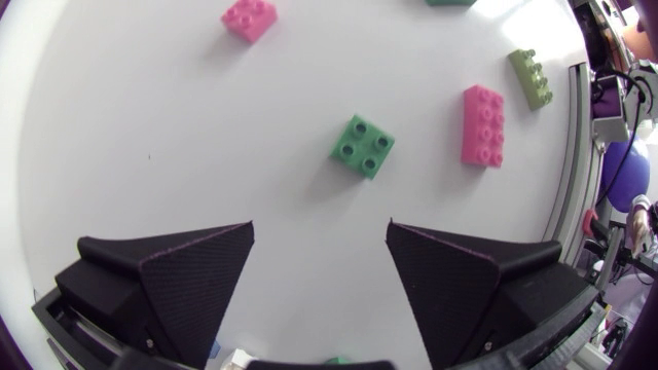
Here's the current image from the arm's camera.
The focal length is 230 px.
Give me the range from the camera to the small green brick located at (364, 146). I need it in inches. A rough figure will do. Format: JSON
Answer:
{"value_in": 6}
